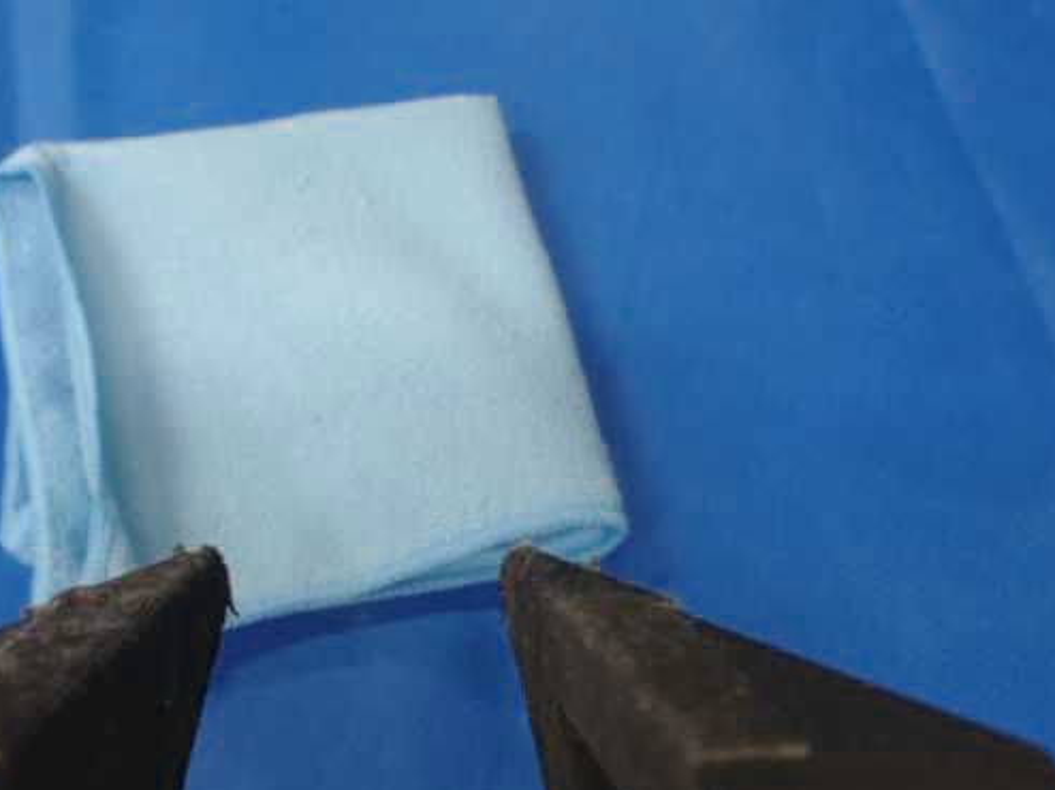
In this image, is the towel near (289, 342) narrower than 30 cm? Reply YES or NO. YES
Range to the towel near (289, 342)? Around 35.1 cm.
